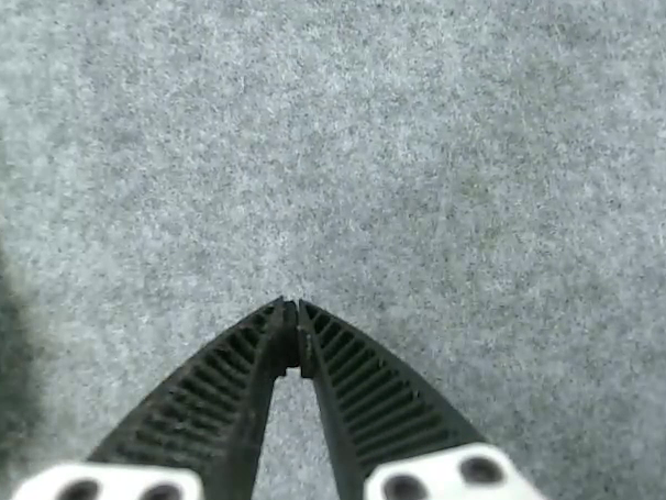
Seen from the camera, the spot at <548, 289> lies at a depth of 7 inches.
From the lens, the spot at <431, 30> is about 7 inches away.
The spot at <92, 266> is at a depth of 6 inches.
The estimated depth of the spot at <468, 375> from the camera is 6 inches.
In camera coordinates, the spot at <179, 277> has a depth of 6 inches.
distance from the spot at <92, 266> to the spot at <179, 277> is roughly 1 inch
Taking depth into account, the spot at <497, 219> and the spot at <161, 214> are 4 inches apart.
